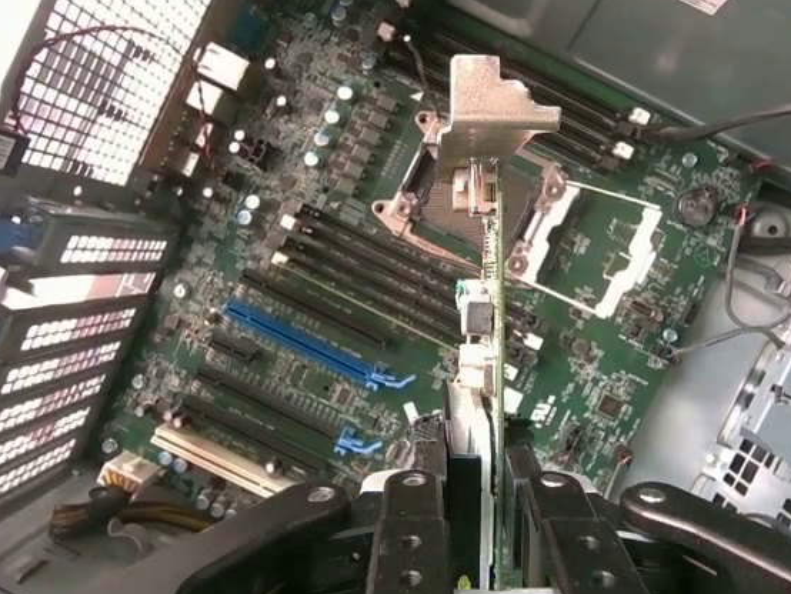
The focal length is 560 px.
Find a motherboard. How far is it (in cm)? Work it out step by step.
Position in the image: (289, 361)
Opposite edges: (186, 190), (654, 395)
Span in the image = sqrt((654 - 186)**2 + (395 - 190)**2) = 511 px
Real span ~ 29.3 cm
Depth = focal length * real span / span in the image = 560 * 29.3 / 511 = 32.1 cm
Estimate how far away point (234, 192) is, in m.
0.319
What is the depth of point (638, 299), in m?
0.322
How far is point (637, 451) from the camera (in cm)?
34.3
